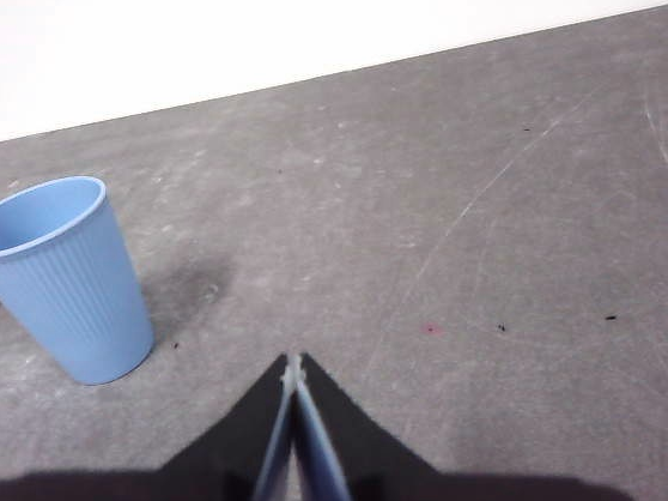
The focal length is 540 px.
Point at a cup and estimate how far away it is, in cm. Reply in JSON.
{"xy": [47, 247], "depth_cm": 25.2}
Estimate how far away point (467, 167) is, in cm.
43.1
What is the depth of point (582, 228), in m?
0.334
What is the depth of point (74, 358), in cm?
29.7
